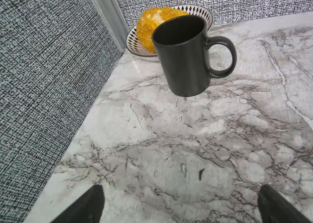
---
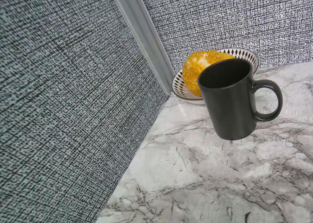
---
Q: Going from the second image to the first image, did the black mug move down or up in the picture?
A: up
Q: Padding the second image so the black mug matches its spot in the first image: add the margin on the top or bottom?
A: bottom
